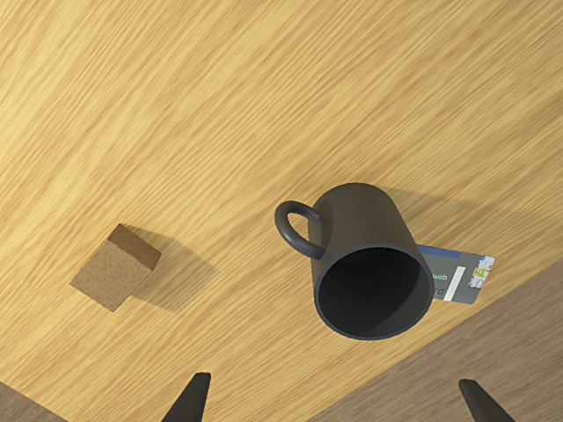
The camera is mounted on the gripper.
Q1. Distance the end effector must still advance to draw even with the box near column 116, row 268, in millimeters? Reply in plain English.
A1. The forward offset of the box near column 116, row 268 from the gripper's fingertips along the gripper's axis is 192 millimetres.

Q2. Say whether the arm needs to shift left or right to align with the card near column 456, row 272. Reply in plain English.
A2. The side of the gripper that the card near column 456, row 272 is on is the right.

Q3. Tell me the end-effector-frame translation to the spot at pixel column 32, row 7. (in millimeters) Reply in plain English.
A3. I can touch the spot at pixel column 32, row 7 with my fingertips by moving 199 millimetres left, 140 millimetres up and 207 millimetres forward.

Q4. Hey, is the hand aimed at the mug near column 362, row 277 to within about 43 millimetres? Return a boolean.
A4. false

Q5. I want to touch the spot at pixel column 176, row 72. How should I move, in my own frame, in millimeters? Reply in plain English.
A5. The three-part move needed to put the fingertips on the spot at pixel column 176, row 72 is 102 millimetres left, 96 millimetres up and 210 millimetres forward.

Q6. Sideways and up-down adjustment to point the claw at the spot at pixel column 373, row 71, in millimeters? Reply in plain English.
A6. To aim the arm at the spot at pixel column 373, row 71, jog it 46 millimetres right and 96 millimetres up.

